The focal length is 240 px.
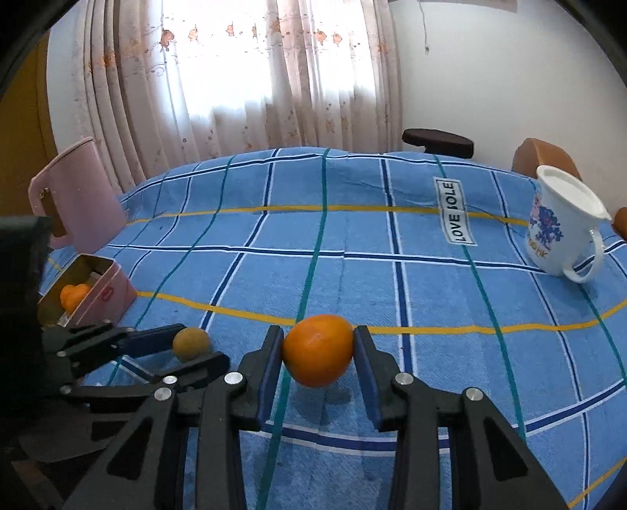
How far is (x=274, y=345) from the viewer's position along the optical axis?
0.10 metres

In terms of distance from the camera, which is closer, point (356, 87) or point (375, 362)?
point (375, 362)

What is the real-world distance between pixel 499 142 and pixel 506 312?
2.27 metres

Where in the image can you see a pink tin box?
(103, 288)

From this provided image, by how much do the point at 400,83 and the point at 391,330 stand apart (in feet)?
8.10

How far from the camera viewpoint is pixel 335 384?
0.13 meters

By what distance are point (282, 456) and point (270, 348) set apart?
6.9cm

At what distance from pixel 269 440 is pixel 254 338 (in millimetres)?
75

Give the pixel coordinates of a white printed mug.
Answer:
(560,232)

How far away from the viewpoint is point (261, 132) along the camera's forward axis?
112.3 cm

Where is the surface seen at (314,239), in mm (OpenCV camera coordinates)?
(-2, -32, 247)

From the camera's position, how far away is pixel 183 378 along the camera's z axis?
0.11m

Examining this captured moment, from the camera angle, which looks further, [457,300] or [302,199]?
[302,199]

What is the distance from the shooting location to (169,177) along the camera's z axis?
36.3cm

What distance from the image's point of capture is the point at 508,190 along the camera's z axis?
0.23 meters

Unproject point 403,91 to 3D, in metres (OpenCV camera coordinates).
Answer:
(0.853, -1.737, 1.759)

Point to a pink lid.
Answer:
[75, 200]

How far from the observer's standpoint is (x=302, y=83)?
3.617 feet

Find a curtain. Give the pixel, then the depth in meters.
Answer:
[242,78], 0.897 meters

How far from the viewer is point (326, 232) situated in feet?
0.83

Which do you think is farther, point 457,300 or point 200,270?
point 200,270
